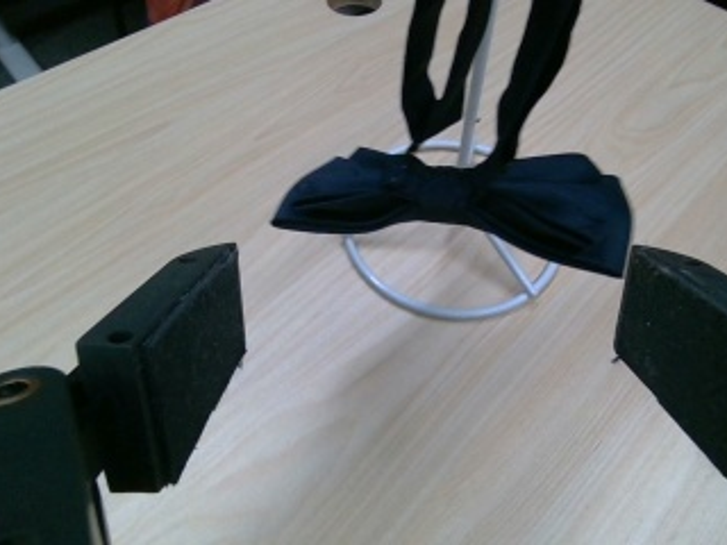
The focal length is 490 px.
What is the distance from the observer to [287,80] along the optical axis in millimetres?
386

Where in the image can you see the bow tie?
(457, 203)

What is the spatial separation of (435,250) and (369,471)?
0.430 feet

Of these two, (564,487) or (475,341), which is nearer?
(564,487)

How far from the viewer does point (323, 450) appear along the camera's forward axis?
9.36 inches

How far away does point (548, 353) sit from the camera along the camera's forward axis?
26.1cm

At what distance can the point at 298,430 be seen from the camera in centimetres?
24.3

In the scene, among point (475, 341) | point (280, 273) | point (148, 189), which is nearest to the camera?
point (475, 341)

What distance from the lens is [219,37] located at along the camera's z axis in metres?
0.418

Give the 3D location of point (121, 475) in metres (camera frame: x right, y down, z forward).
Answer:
(-0.036, 0.030, 0.076)

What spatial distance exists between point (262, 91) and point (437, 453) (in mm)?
289

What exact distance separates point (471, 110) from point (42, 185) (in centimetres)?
28.1

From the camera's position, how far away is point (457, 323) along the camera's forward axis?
0.271 m

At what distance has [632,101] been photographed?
0.368 m

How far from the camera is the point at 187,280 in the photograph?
0.089 m

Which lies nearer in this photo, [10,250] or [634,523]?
[634,523]

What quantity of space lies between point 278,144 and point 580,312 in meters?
0.227

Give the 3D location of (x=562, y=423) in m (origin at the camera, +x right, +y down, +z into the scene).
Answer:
(0.100, 0.076, 0.241)
